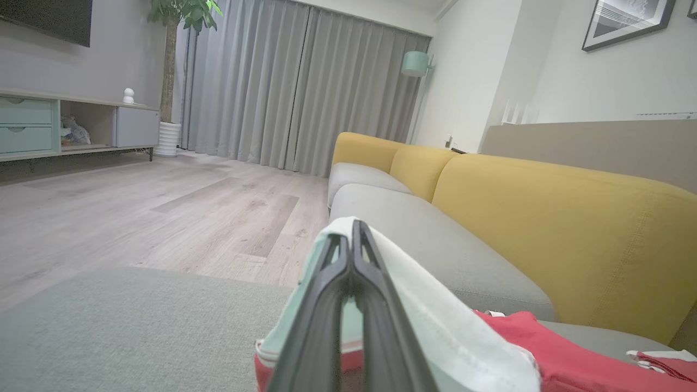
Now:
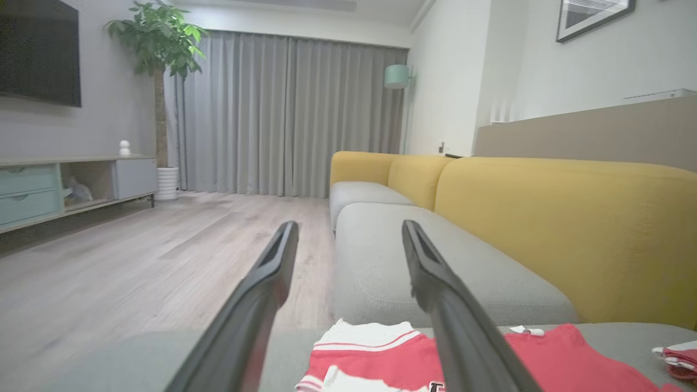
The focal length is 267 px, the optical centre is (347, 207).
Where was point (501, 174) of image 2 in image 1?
[504, 173]
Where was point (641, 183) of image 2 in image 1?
[641, 196]
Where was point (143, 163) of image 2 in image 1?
[146, 114]
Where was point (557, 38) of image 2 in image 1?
[583, 46]
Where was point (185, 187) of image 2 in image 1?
[186, 146]
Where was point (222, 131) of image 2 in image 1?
[230, 94]
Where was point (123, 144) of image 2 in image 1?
[127, 91]
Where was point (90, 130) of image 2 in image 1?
[95, 73]
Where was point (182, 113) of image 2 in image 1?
[191, 69]
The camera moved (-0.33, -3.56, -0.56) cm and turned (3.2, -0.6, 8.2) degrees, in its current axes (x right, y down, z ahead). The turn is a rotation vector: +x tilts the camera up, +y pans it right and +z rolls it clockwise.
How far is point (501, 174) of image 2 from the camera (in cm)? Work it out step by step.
Same point in image 1: (504, 173)
Lens distortion: small
Without the rotation = (504, 173) rotated by (-3.2, 0.6, -8.2) degrees = (501, 166)
Disparity in y = 166 - 174 = -8 px, too small to triangulate
Depth ~ 107.3 cm
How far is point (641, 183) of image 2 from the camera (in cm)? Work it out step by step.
Same point in image 1: (641, 196)
Lens distortion: too large to triangulate
Depth ~ 58.9 cm
